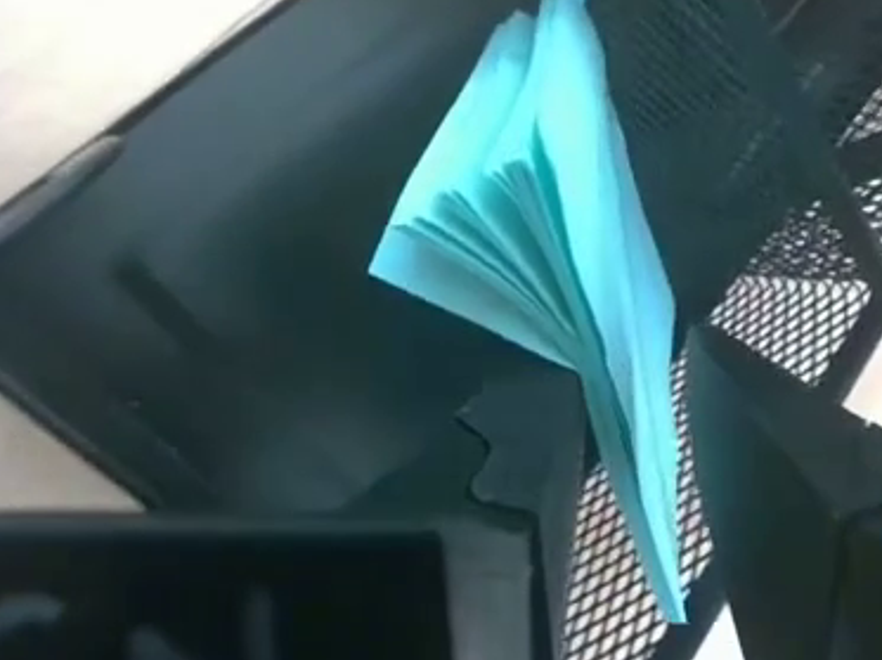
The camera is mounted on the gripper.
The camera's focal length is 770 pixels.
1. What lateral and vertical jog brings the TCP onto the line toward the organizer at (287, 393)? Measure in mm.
Left by 54 millimeters; down by 10 millimeters.
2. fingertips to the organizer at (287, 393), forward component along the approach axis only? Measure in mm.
13 millimeters.
